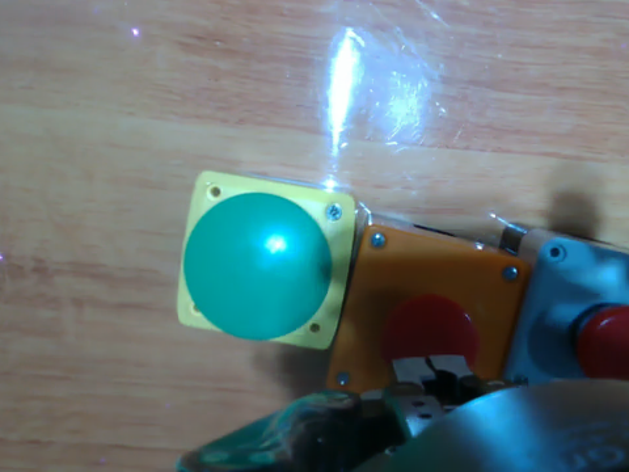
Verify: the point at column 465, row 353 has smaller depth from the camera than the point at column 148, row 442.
Yes
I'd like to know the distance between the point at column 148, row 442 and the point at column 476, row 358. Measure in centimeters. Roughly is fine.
20 centimetres
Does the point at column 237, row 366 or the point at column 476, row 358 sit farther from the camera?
The point at column 237, row 366
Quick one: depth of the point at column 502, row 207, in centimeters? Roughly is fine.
32 centimetres
